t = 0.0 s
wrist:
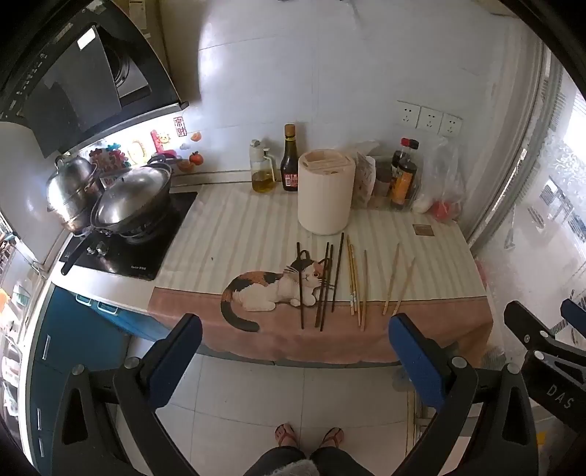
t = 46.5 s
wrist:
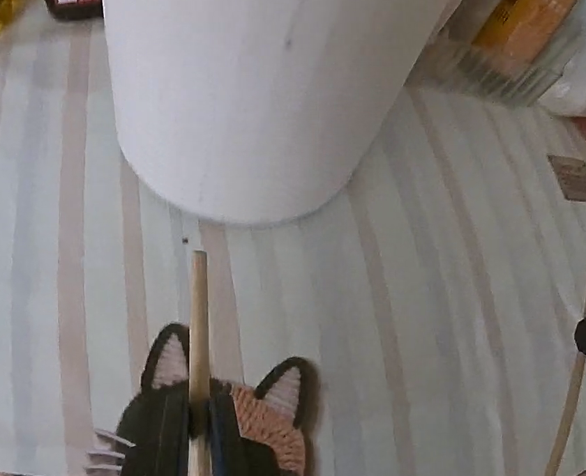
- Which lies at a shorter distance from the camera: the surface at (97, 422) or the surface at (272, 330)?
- The surface at (97, 422)
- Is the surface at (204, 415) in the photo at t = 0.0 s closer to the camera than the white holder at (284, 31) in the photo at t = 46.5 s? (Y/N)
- N
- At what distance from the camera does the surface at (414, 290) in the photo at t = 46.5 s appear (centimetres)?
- About 26cm
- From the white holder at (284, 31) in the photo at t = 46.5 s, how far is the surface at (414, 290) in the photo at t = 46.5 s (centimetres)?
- About 18cm
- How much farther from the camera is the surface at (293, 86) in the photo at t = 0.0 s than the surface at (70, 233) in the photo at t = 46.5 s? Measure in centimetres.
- 31cm
